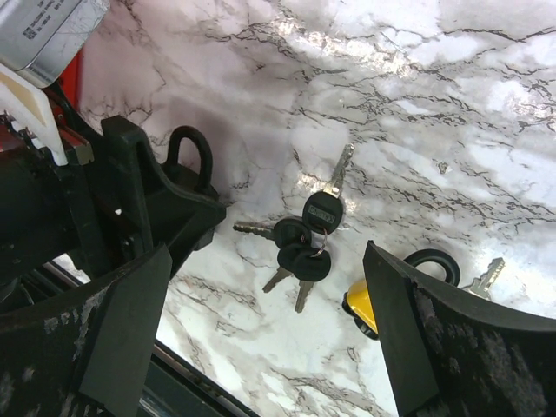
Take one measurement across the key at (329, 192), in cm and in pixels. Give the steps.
Physical size ≈ 6.1 cm
Opposite edges: (316, 232), (345, 146)
Size in pixels = √((345 − 316)² + (232 − 146)²) = 91 px
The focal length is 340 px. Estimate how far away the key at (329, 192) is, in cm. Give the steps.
Distance = focal length × physical size / size in pixels = 340 × 6.1 / 91 = 22.8 cm
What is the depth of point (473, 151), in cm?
18.7
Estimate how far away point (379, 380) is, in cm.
25.3
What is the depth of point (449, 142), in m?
0.191
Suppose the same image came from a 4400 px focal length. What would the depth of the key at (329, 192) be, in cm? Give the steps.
Distance = focal length × physical size / size in pixels = 4400 × 6.1 / 91 = 294.9 cm
